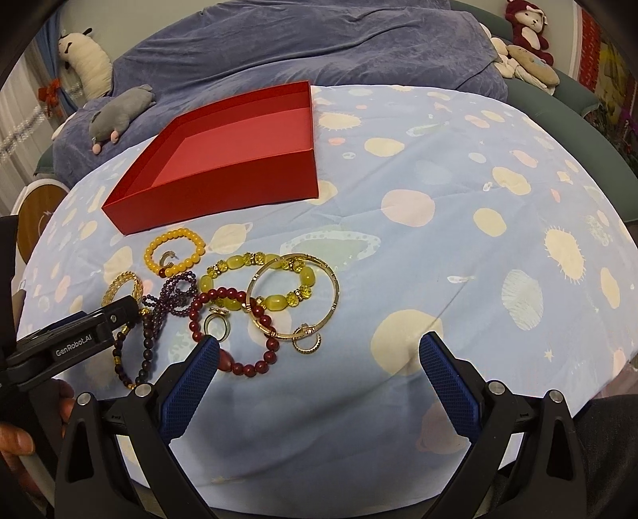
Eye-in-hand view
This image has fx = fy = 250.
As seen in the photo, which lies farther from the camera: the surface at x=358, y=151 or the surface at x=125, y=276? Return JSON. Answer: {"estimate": "surface at x=358, y=151"}
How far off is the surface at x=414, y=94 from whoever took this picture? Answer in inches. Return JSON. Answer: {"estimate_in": 14.2}
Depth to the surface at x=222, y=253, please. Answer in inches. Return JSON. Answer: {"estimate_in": 7.5}
